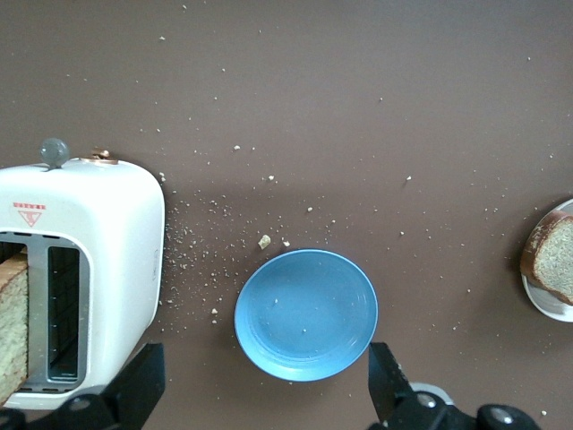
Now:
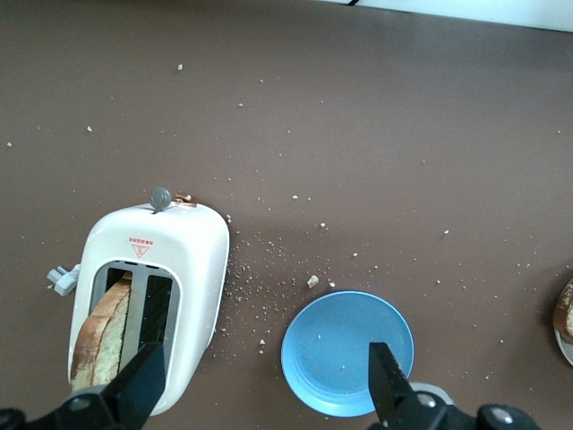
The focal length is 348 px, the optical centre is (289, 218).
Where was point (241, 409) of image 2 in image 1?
[198, 383]
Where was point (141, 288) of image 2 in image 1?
[40, 262]
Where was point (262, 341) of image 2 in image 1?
[214, 310]
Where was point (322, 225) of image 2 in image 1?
[271, 178]
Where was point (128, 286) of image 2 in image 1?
[24, 262]
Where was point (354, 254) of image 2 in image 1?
[309, 209]
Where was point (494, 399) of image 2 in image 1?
[461, 348]
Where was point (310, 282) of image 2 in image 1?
[261, 243]
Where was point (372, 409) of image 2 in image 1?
[337, 371]
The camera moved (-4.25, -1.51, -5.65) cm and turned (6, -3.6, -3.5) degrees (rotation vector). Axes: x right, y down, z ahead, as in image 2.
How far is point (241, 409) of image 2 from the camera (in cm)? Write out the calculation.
In image 1: (198, 383)
Lens distortion: small
With the camera's turn undone = (198, 383) rotated by (-6, 3.6, 3.5) degrees = (205, 421)
Shift in x = 205 - 241 = -36 px
Pixels from centre = 205 - 289 = -84 px
Depth = (focal length · move right - pixels from centre · move ahead) / shift = (348 · (-4.25) - (-84) · (-5.65)) / (-36) = (-1479 - 474.6) / (-36) = -1953.6 / (-36) = 54.3 cm
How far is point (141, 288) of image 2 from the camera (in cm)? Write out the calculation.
In image 1: (40, 262)
Lens distortion: small
With the camera's turn undone = (40, 262) rotated by (-6, 3.6, 3.5) degrees = (65, 283)
Shift in x = 65 - 141 = -76 px
Pixels from centre = 65 - 289 = -224 px
Depth = (focal length · move right - pixels from centre · move ahead) / shift = (348 · (-4.25) - (-224) · (-5.65)) / (-76) = (-1479 - 1265.6) / (-76) = -2744.6 / (-76) = 36.1 cm
